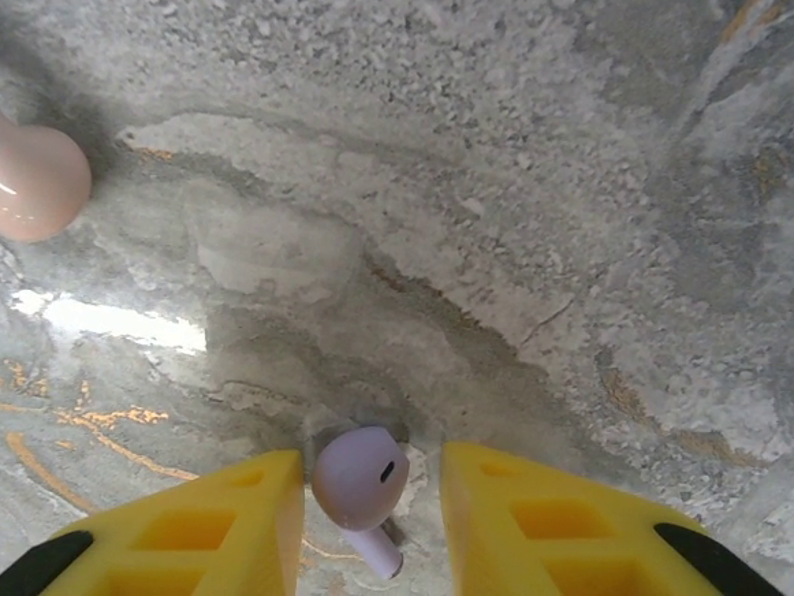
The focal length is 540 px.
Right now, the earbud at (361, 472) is 7 mm from the gripper tips.
